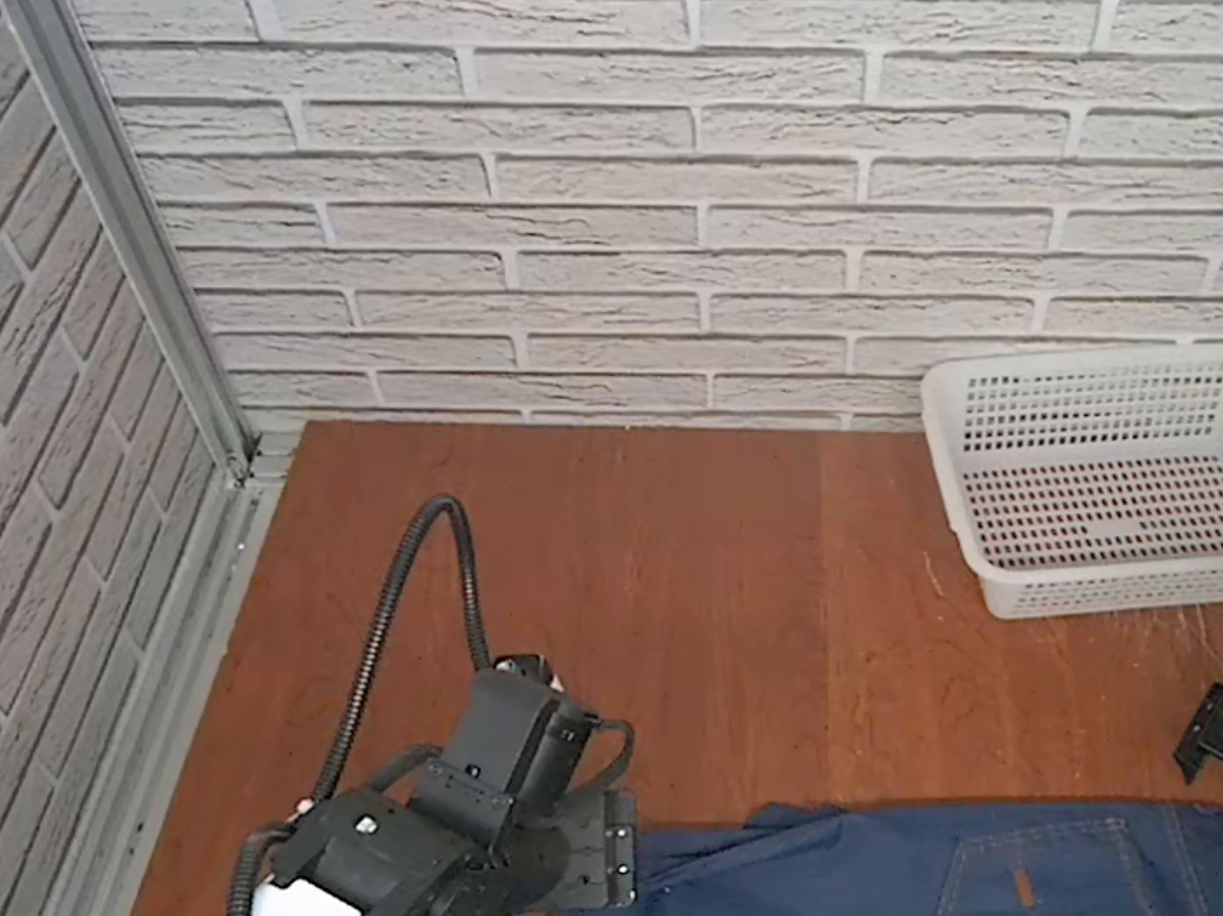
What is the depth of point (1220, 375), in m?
1.211
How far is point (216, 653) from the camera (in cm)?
108.8
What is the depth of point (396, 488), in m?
1.216
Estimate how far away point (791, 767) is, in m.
1.017
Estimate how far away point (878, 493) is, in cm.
121.7
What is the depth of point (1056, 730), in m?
1.043
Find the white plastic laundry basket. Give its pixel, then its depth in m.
(1072, 479), 1.224 m
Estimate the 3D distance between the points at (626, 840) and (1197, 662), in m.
0.585
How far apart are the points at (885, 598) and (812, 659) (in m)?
0.093
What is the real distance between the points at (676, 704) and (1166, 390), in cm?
56.1
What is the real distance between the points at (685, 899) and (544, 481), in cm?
50.4
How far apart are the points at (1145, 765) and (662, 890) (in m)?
0.415
